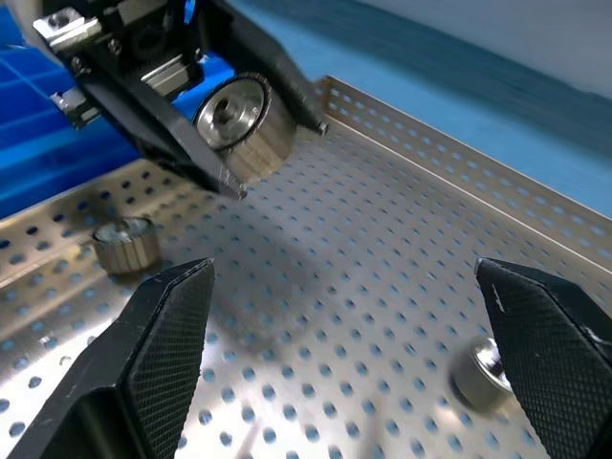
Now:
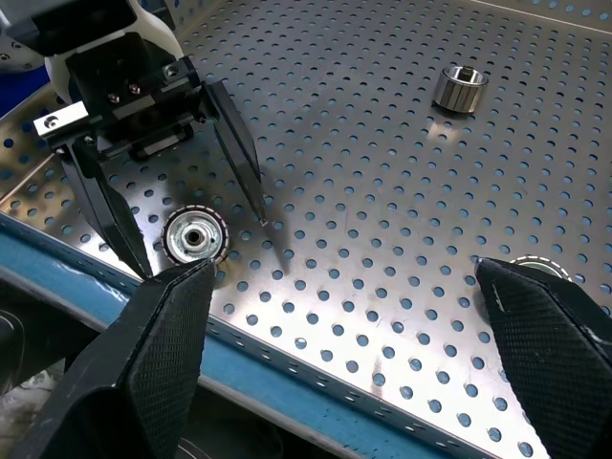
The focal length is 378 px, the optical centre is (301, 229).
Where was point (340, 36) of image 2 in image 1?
[359, 239]
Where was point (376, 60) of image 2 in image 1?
[393, 285]
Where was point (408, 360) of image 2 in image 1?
out of view
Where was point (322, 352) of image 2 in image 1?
out of view
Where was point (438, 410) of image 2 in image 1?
out of view
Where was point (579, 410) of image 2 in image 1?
on the gripper
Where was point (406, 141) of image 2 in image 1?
[402, 434]
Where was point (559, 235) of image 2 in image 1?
out of view
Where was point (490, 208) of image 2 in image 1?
out of view
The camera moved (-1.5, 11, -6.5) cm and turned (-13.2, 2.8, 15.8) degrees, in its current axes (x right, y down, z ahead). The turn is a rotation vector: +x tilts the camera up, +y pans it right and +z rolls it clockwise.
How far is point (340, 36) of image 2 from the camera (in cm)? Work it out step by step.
Match in image 1: (359, 239)
Lens distortion: small
Corrected for the turn = (359, 239) rotated by (13.2, -2.8, -15.8) degrees = (330, 138)
Disparity in y = 138 - 36 = 102 px
Pixels from centre = 138 - 229 = -91 px
Depth = (focal length · move down - pixels from centre · move ahead) / disparity = (378 · 11 - (-91) · (-6.5)) / 102 = (4158 - 591.5) / 102 = 3566.5 / 102 = 35.0 cm
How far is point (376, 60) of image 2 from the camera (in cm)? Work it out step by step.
Match in image 1: (393, 285)
Lens distortion: small
Corrected for the turn = (393, 285) rotated by (13.2, -2.8, -15.8) degrees = (373, 174)
Disparity in y = 174 - 60 = 114 px
Pixels from centre = 174 - 229 = -55 px
Depth = (focal length · move down - pixels from centre · move ahead) / disparity = (378 · 11 - (-55) · (-6.5)) / 114 = (4158 - 357.5) / 114 = 3800.5 / 114 = 33.3 cm
